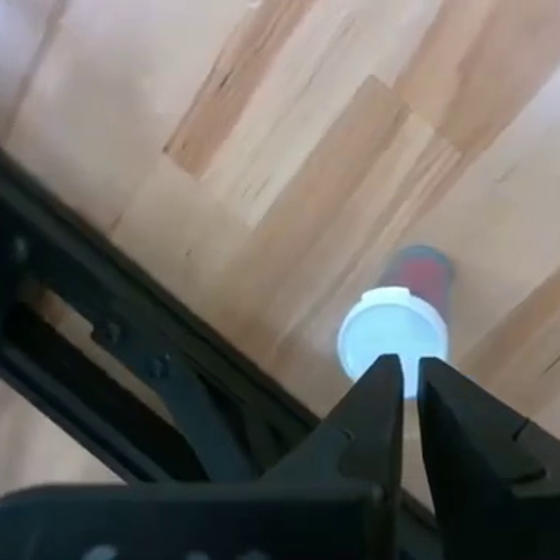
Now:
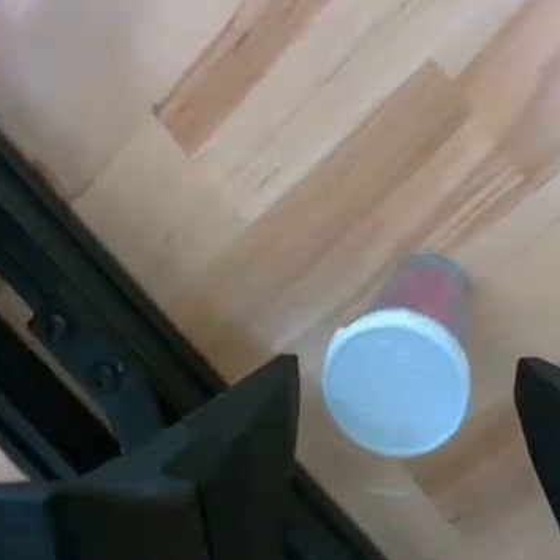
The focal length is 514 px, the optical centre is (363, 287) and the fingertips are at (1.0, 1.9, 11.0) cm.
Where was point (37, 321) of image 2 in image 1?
[97, 332]
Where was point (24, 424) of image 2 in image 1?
[100, 420]
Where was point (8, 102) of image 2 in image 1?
[50, 162]
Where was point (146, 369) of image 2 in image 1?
[188, 358]
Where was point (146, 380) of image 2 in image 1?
[190, 366]
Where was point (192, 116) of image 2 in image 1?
[194, 148]
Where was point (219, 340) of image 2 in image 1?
[242, 329]
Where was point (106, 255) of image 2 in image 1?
[143, 273]
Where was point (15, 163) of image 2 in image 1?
[61, 211]
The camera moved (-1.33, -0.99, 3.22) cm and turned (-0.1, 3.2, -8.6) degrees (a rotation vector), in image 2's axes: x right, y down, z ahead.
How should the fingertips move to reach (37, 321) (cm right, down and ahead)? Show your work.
Same point in image 1: (97, 332)
Lens distortion: small
With the camera's turn undone = (97, 332) rotated by (0.1, -3.2, 8.6) degrees = (56, 289)
Shift in y = 289 - 321 = -32 px
Pixels from centre = 289 - 287 = 2 px
Depth = (focal length * move down - pixels from centre * move ahead) / shift = (514 * (-0.99) - 2 * 3.22) / (-32) = (-508.86 - 6.44) / (-32) = -515.3 / (-32) = 16.1 cm
Right of the camera = (x - centre x) * depth / focal length = (37 - 363) * 16.1 / 514 = -10.2 cm
Down from the camera = (y - centre y) * depth / focal length = (321 - 287) * 16.1 / 514 = 1.1 cm
From the fingertips = (right, down, depth) - fingertips = (-10.2, 1.1, 16.1) - (1.0, 1.9, 11.0) = (-11.2, -0.8, 5.1) cm
Between the fingers? no
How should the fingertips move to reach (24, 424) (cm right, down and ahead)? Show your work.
Same point in image 1: (100, 420)
Lens distortion: small
With the camera's turn undone = (100, 420) rotated by (0.1, -3.2, 8.6) degrees = (45, 379)
Shift in y = 379 - 424 = -45 px
Pixels from centre = 379 - 287 = 92 px
Depth = (focal length * move down - pixels from centre * move ahead) / shift = (514 * (-0.99) - 92 * 3.22) / (-45) = (-508.86 - 296.24) / (-45) = -805.1 / (-45) = 17.9 cm
Right of the camera: about -12.0 cm
Down from the camera: about 4.8 cm
From the fingertips = (right, down, depth) - fingertips = (-12.0, 4.8, 17.9) - (1.0, 1.9, 11.0) = (-13.0, 2.9, 6.9) cm
Between the fingers? no
